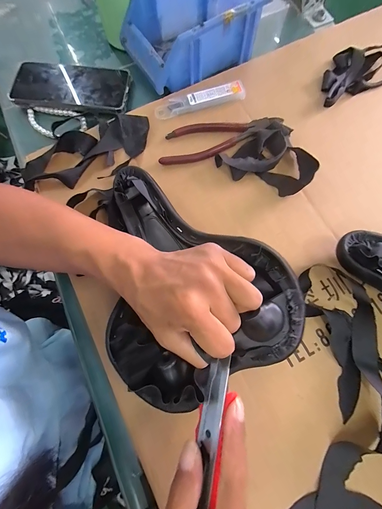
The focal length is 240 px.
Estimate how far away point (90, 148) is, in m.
0.305
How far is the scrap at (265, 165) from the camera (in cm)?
30.4
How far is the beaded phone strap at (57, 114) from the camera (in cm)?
34.4
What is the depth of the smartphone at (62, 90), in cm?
35.1
